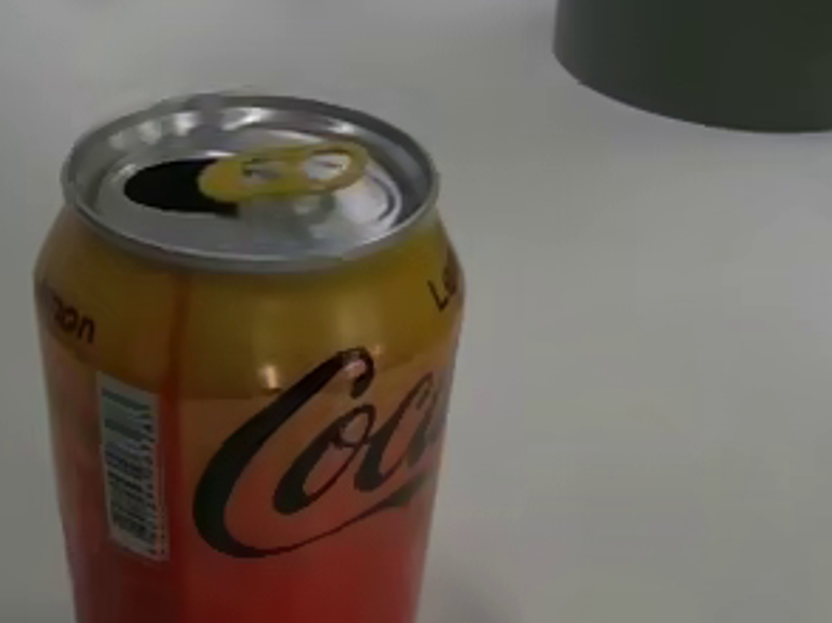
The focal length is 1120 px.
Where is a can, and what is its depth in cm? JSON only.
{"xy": [247, 366], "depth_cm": 14.7}
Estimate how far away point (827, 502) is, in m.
0.300
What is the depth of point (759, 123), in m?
0.488
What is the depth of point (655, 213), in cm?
42.8
